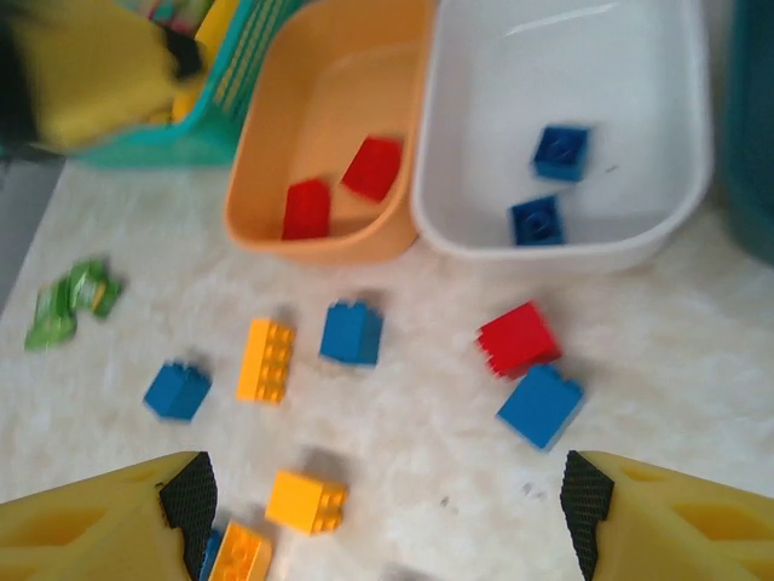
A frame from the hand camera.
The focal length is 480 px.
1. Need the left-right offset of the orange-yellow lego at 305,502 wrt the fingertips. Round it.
Left 5 centimetres.
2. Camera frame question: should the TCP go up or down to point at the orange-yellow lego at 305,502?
Down.
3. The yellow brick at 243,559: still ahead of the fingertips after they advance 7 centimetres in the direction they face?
Yes.
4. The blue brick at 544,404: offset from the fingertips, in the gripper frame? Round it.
Right 9 centimetres, down 10 centimetres, forward 14 centimetres.
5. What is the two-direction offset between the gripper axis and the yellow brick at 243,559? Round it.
Left 10 centimetres, down 23 centimetres.
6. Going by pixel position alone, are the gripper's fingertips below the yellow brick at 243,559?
No.
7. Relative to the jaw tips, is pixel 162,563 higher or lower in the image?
Lower.
